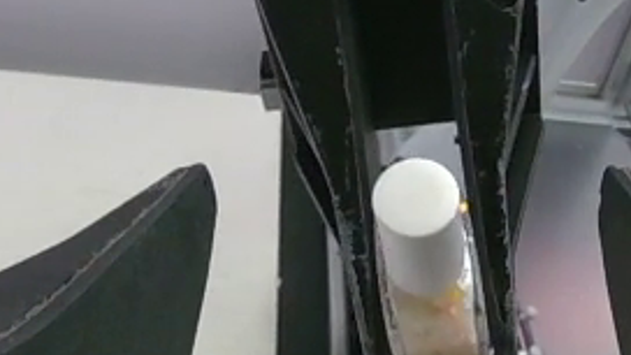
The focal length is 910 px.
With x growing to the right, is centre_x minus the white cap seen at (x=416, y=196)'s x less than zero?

Yes.

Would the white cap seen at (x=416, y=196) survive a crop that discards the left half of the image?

Yes.

